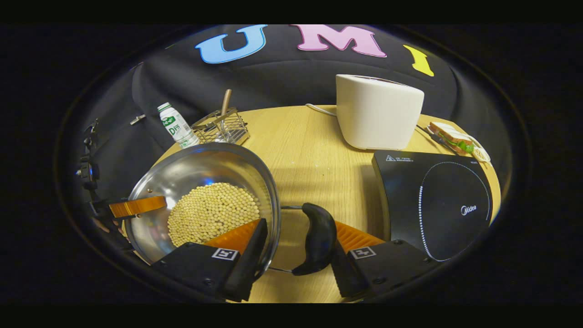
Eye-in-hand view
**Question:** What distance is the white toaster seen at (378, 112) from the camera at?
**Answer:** approximately 6.3 inches

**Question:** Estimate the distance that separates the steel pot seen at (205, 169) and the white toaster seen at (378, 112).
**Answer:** approximately 12.4 inches

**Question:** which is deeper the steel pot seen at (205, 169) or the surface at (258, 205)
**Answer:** the steel pot seen at (205, 169)

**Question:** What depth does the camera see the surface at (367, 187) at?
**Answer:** approximately 7.5 inches

